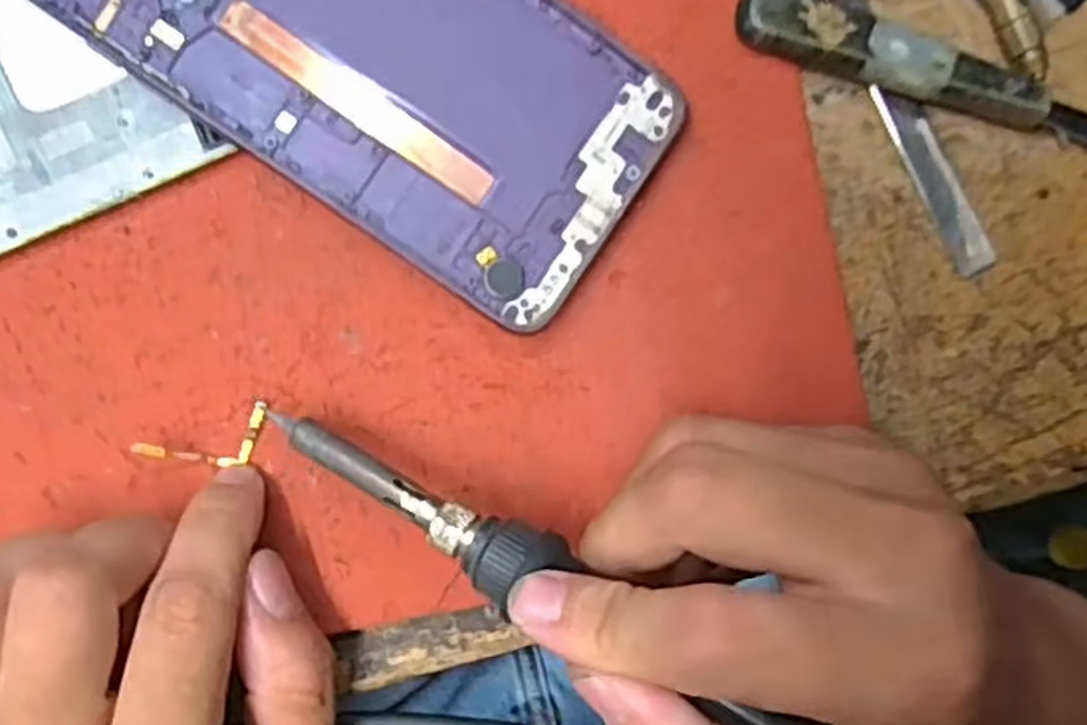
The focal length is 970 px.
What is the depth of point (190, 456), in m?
0.248
